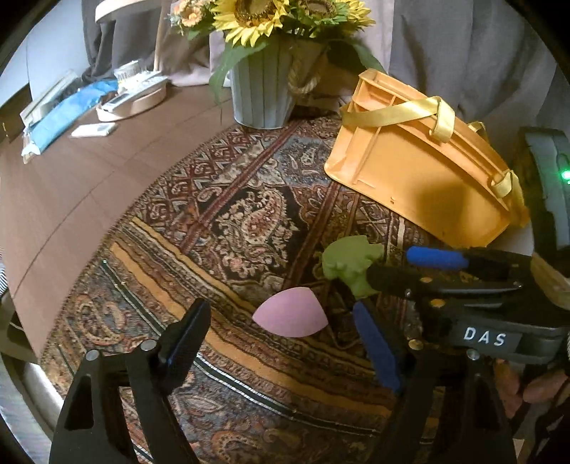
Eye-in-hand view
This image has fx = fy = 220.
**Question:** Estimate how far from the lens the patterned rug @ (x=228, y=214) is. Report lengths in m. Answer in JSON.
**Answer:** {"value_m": 0.217}

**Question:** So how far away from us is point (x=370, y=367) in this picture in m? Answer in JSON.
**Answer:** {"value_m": 0.157}

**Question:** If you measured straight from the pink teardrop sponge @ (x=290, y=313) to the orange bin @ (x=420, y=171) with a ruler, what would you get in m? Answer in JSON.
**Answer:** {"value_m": 0.213}

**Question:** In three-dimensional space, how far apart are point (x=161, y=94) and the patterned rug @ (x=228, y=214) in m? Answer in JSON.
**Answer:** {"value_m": 0.386}

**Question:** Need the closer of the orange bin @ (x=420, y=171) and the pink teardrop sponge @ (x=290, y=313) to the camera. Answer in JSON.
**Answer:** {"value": "pink teardrop sponge"}

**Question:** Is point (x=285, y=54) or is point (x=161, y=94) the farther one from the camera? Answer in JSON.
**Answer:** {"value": "point (x=161, y=94)"}

